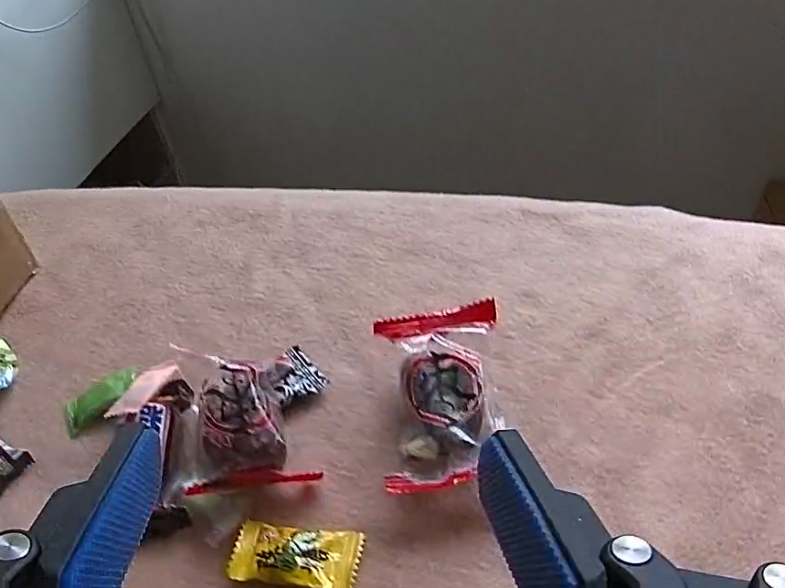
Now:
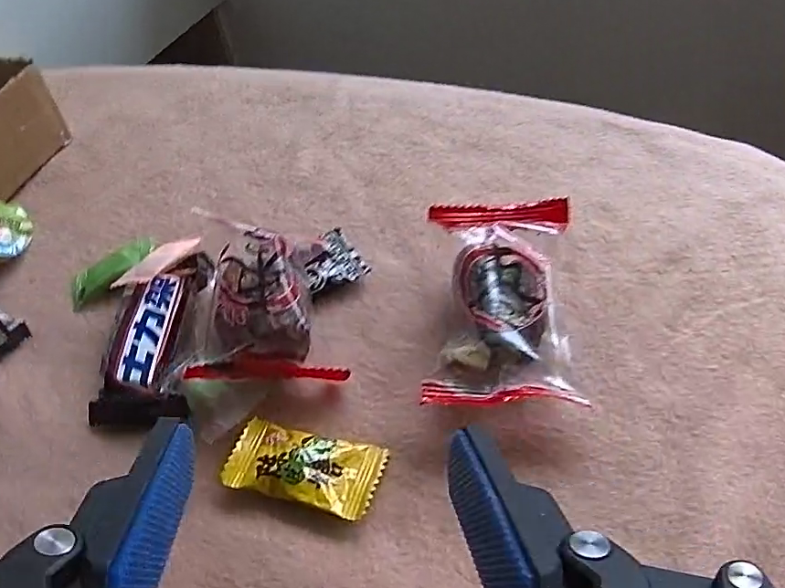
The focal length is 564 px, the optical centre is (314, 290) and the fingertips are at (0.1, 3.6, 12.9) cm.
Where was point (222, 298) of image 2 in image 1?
[207, 424]
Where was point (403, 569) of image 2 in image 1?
out of view
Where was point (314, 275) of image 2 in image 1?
[281, 391]
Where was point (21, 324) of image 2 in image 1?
[24, 453]
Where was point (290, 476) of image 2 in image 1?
[285, 566]
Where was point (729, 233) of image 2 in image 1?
[644, 299]
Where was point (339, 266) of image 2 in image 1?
[302, 380]
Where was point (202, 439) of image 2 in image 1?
[206, 541]
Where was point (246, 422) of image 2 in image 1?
[241, 525]
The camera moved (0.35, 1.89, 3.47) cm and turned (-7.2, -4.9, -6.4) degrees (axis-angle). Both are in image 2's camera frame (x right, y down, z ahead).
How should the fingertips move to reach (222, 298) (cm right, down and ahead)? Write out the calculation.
Match in image 1: (207, 424)
Lens distortion: too large to triangulate
Estimated depth ~ 18.4 cm
Right of the camera = (x - centre x) * depth / focal length = (222 - 314) * 18.4 / 564 = -3.0 cm
Down from the camera = (y - centre y) * depth / focal length = (298 - 290) * 18.4 / 564 = 0.3 cm
From the fingertips = (right, down, depth) - fingertips = (-3.0, 0.3, 18.4) - (0.1, 3.6, 12.9) = (-3.1, -3.3, 5.5) cm
Between the fingers? no
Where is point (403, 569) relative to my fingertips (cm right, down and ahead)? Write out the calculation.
Match in image 1: out of view, so can't triangulate
Estimated depth ~ 14.8 cm
Right of the camera ~ 2.6 cm
Down from the camera ~ 8.1 cm
From the fingertips = (right, down, depth) - fingertips = (2.6, 8.1, 14.8) - (0.1, 3.6, 12.9) = (2.5, 4.5, 1.9) cm
Between the fingers? no
